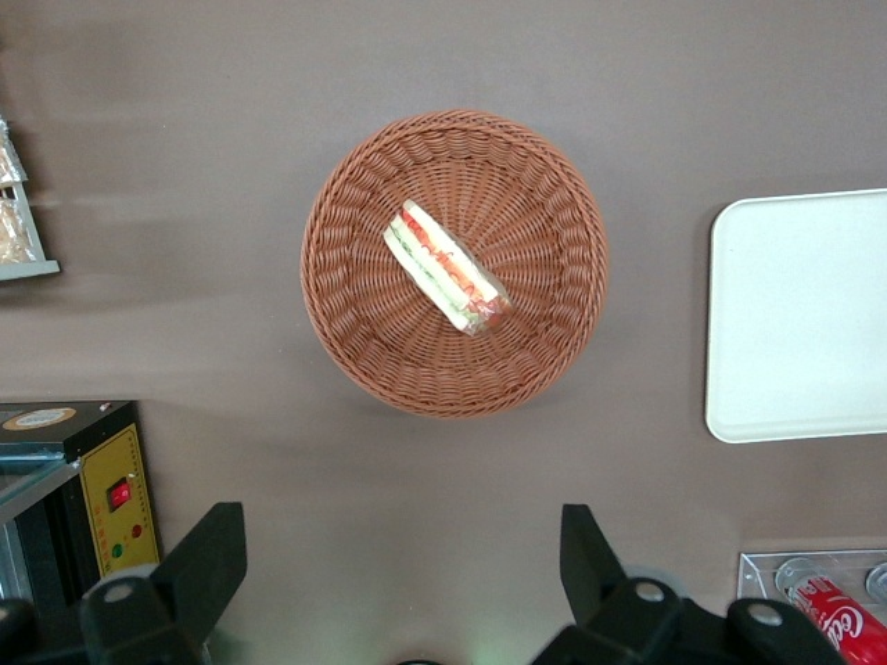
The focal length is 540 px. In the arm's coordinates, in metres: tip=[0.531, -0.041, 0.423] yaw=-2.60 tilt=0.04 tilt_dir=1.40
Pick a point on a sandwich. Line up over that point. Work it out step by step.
Sandwich: pixel (446, 269)
Spot straight below the gripper: (442, 314)
Gap right in the image ≈ 0.006 m
Gap up in the image ≈ 0.052 m
Image right, in the arm's axes = (cos(yaw), sin(yaw)) = (cos(-2.60), sin(-2.60)) = (-0.857, -0.516)
Image up, in the arm's axes = (-sin(yaw), cos(yaw)) = (0.516, -0.857)
Move = gap right × image right + gap up × image up = 0.006 × (-0.857, -0.516) + 0.052 × (0.516, -0.857) = (0.022, -0.048) m
Target = tip + move = (0.531, -0.041) + (0.022, -0.048) = (0.553, -0.089) m
Length of the move = √(0.022² + (-0.048)²) = 0.053 m
Lined up already (within 0.02 m)? 0.053 ≥ 0.02, so no
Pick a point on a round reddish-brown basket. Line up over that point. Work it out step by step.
Round reddish-brown basket: pixel (345, 283)
Spot straight below the gripper: (442, 314)
Gap right in the image ≈ -0.100 m
Gap up in the image ≈ 0.034 m
Image right, in the arm's axes = (cos(yaw), sin(yaw)) = (cos(-2.60), sin(-2.60)) = (-0.857, -0.516)
Image up, in the arm's axes = (-sin(yaw), cos(yaw)) = (0.516, -0.857)
Move = gap right × image right + gap up × image up = -0.100 × (-0.857, -0.516) + 0.034 × (0.516, -0.857) = (0.103, 0.022) m
Target = tip + move = (0.531, -0.041) + (0.103, 0.022) = (0.634, -0.019) m
Length of the move = √(0.103² + 0.022²) = 0.105 m
Lined up already (within 0.02 m)? 0.105 ≥ 0.02, so no
